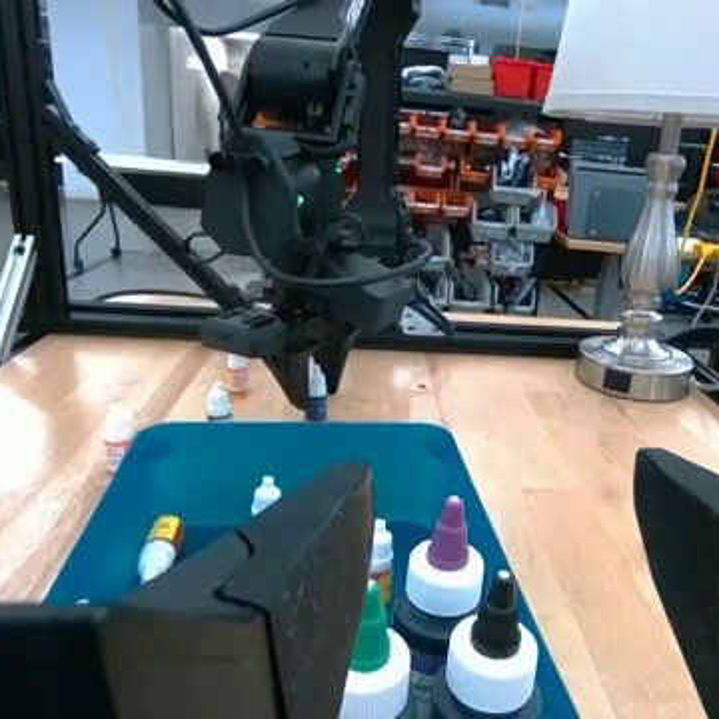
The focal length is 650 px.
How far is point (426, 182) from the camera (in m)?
2.26
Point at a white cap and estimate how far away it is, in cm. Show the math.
Pixel: (492, 682)
Endpoints: (448, 661), (533, 673)
Apparent size = sqrt((533 - 448)^2 + (673 - 661)^2) = 86 px
Physical size ≈ 2.6 cm
Depth = focal length * physical size / apparent size = 650 * 2.6 / 86 = 19.7 cm
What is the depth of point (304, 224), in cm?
42.6
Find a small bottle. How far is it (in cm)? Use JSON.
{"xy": [158, 552], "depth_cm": 34.9}
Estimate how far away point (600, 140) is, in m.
2.47
